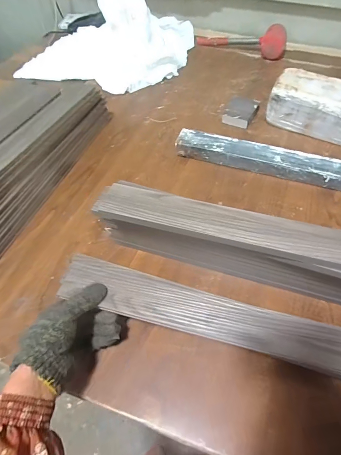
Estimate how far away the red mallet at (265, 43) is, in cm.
93.7
